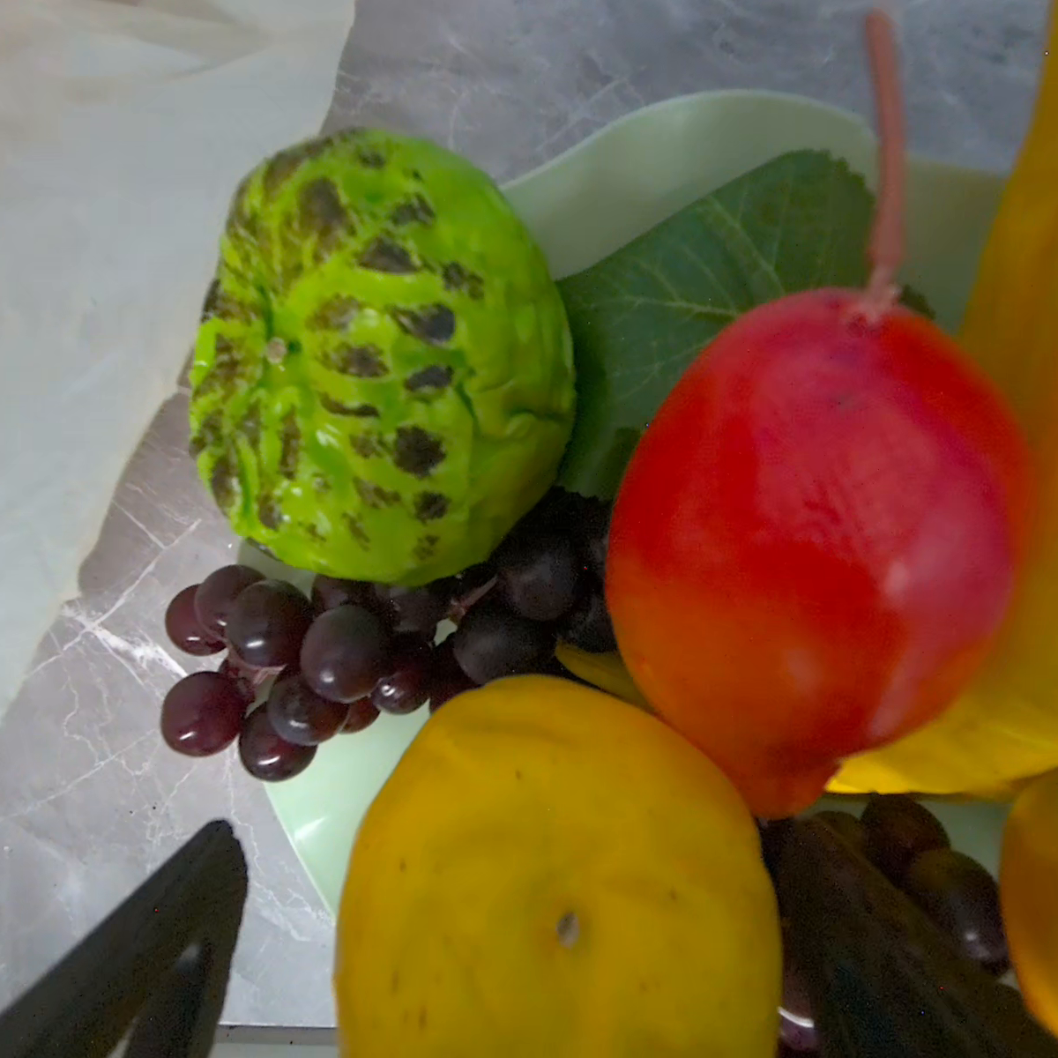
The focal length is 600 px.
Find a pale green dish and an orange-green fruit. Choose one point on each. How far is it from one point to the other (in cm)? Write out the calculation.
Pale green dish: at (644, 167), depth ≈ 12.1 cm
Orange-green fruit: at (555, 920), depth ≈ 7.3 cm
Gap in the image plane ≈ 11.5 cm
Depth gap = 12.1 − 7.3 = 4.8 cm
Distance = √(gap in the image plane² + depth gap²) = √(11.5² + 4.8²) = 12.5 cm
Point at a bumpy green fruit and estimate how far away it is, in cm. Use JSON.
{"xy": [385, 376], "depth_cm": 8.2}
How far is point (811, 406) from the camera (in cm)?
6.2
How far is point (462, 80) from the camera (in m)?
0.184
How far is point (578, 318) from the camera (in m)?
0.119
